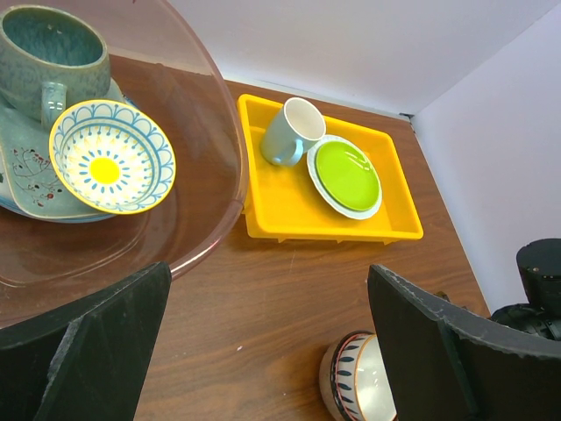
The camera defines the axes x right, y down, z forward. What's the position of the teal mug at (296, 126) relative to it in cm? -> (1.7, -14.3, 56.5)
